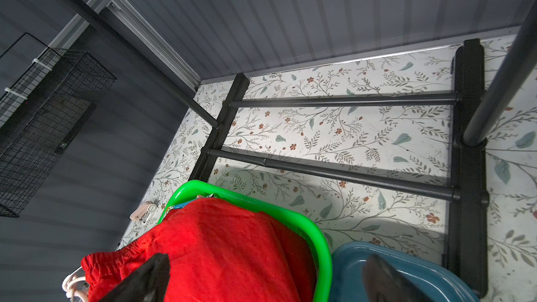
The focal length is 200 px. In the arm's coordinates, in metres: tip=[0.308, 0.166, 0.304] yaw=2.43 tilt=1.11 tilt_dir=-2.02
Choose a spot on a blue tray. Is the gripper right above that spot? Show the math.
Blue tray: pixel (418, 275)
Where the gripper would land: (354, 285)
Error right in the image ≈ 0.085 m
Error up in the image ≈ 0.011 m
Image right, in the arm's axes = (cos(yaw), sin(yaw)) = (cos(2.43), sin(2.43)) = (-0.757, 0.653)
Image up, in the arm's axes = (-sin(yaw), cos(yaw)) = (-0.653, -0.757)
Move = error right × image right + error up × image up = 0.085 × (-0.757, 0.653) + 0.011 × (-0.653, -0.757) = (-0.072, 0.047) m
Goal = tip + move = (0.308, 0.166) + (-0.072, 0.047) = (0.236, 0.213) m
Distance to move = √((-0.072)² + 0.047²) = 0.086 m
Lined up (within 0.02 m)? 0.086 ≥ 0.02, so no
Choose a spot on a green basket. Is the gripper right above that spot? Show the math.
Green basket: pixel (291, 219)
Where the gripper would land: (354, 285)
Error right in the image ≈ -0.061 m
Error up in the image ≈ 0.077 m
Image right, in the arm's axes = (cos(yaw), sin(yaw)) = (cos(2.43), sin(2.43)) = (-0.757, 0.653)
Image up, in the arm's axes = (-sin(yaw), cos(yaw)) = (-0.653, -0.757)
Move = error right × image right + error up × image up = -0.061 × (-0.757, 0.653) + 0.077 × (-0.653, -0.757) = (-0.004, -0.098) m
Goal = tip + move = (0.308, 0.166) + (-0.004, -0.098) = (0.304, 0.068) m
Distance to move = √((-0.004)² + (-0.098)²) = 0.098 m
Lined up (within 0.02 m)? 0.098 ≥ 0.02, so no
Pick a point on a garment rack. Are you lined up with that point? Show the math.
Garment rack: pixel (480, 106)
Where the gripper would land: (354, 285)
Error right in the image ≈ 0.192 m
Error up in the image ≈ 0.165 m
Image right, in the arm's axes = (cos(yaw), sin(yaw)) = (cos(2.43), sin(2.43)) = (-0.757, 0.653)
Image up, in the arm's axes = (-sin(yaw), cos(yaw)) = (-0.653, -0.757)
Move = error right × image right + error up × image up = 0.192 × (-0.757, 0.653) + 0.165 × (-0.653, -0.757) = (-0.253, 0.000) m
Goal = tip + move = (0.308, 0.166) + (-0.253, 0.000) = (0.055, 0.166) m
Distance to move = √((-0.253)² + 0.000²) = 0.253 m
Lined up (within 0.02 m)? 0.253 ≥ 0.02, so no
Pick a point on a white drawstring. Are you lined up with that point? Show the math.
White drawstring: pixel (68, 285)
Where the gripper would land: (354, 285)
Error right in the image ≈ -0.327 m
Error up in the image ≈ -0.006 m
Image right, in the arm's axes = (cos(yaw), sin(yaw)) = (cos(2.43), sin(2.43)) = (-0.757, 0.653)
Image up, in the arm's axes = (-sin(yaw), cos(yaw)) = (-0.653, -0.757)
Move = error right × image right + error up × image up = -0.327 × (-0.757, 0.653) + (-0.006) × (-0.653, -0.757) = (0.251, -0.209) m
Goal = tip + move = (0.308, 0.166) + (0.251, -0.209) = (0.559, -0.043) m
Distance to move = √(0.251² + (-0.209)²) = 0.327 m
Lined up (within 0.02 m)? 0.327 ≥ 0.02, so no
